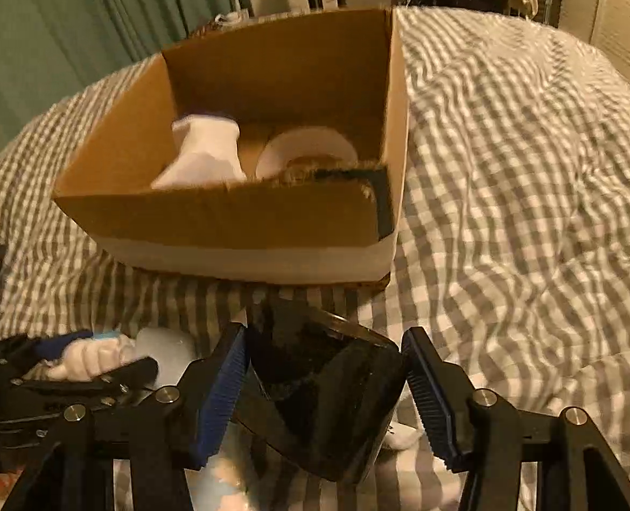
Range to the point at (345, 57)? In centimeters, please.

~24.7 cm

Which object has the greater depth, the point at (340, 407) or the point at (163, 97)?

The point at (163, 97)

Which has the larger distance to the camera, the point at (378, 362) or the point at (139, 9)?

The point at (139, 9)

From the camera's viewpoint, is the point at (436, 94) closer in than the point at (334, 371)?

No

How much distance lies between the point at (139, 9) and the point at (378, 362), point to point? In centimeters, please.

~253.1 cm

